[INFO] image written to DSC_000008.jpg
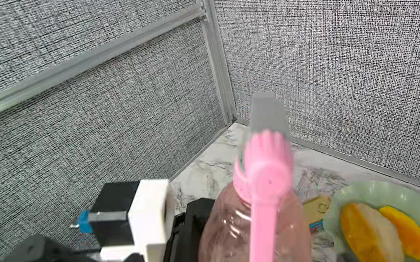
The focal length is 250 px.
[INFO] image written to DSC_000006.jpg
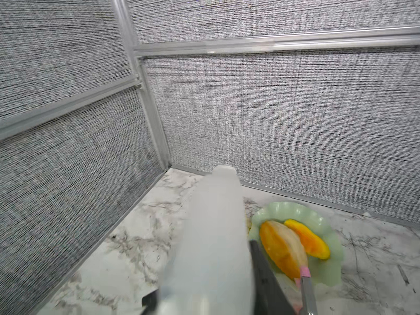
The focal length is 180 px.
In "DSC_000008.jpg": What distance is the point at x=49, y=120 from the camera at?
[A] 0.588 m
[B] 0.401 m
A
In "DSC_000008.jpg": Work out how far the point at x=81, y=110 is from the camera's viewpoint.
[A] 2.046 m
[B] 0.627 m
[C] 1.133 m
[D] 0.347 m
B
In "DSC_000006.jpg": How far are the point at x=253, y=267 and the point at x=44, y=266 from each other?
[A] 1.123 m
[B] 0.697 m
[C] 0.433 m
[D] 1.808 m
B
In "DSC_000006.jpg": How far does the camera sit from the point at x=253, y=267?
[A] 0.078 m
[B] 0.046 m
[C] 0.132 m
A
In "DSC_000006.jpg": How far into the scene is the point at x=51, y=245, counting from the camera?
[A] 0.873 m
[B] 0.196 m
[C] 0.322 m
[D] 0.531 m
D
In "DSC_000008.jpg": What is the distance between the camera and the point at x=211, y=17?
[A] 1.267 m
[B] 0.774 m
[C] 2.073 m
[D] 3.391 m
B
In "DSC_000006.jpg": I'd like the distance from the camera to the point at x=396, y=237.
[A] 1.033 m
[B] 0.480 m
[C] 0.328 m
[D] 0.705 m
B
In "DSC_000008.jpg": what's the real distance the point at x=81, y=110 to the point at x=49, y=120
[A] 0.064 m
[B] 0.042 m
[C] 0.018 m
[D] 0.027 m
A
